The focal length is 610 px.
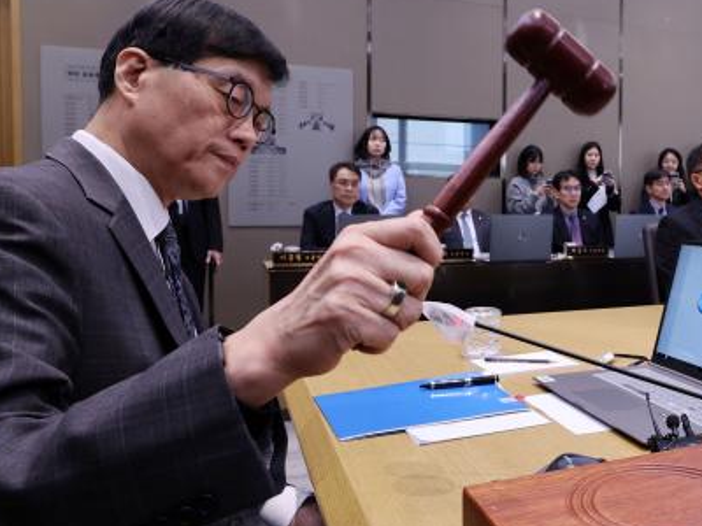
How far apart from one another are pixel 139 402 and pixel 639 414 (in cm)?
83

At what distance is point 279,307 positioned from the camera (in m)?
0.57

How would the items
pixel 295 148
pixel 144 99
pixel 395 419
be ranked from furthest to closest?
pixel 295 148 → pixel 395 419 → pixel 144 99

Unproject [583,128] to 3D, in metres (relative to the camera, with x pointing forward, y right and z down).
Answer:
(5.59, 2.24, -1.30)

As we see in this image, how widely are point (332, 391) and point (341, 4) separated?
175 inches

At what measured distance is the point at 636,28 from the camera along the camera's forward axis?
5.63 metres

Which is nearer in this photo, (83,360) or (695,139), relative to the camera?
(83,360)

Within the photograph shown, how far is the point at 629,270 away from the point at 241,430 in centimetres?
372

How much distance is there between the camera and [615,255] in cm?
379

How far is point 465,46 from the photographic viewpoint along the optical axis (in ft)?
17.2

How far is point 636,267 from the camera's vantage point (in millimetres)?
3756

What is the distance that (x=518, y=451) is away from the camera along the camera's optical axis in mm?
923

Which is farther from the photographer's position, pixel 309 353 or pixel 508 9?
pixel 508 9

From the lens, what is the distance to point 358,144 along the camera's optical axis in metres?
4.93

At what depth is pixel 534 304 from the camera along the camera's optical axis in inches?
141

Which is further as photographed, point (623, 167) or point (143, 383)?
point (623, 167)

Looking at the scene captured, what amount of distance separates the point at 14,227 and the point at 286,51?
4.53m

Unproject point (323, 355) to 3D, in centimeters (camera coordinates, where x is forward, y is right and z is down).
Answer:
(55, -2, 8)

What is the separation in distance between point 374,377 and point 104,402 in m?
0.86

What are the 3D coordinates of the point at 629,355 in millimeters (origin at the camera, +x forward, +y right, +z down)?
(1412, 677, 225)

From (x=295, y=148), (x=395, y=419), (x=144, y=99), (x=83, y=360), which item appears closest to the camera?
(x=83, y=360)

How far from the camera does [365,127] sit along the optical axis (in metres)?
5.15

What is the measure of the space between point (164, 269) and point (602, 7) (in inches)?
233
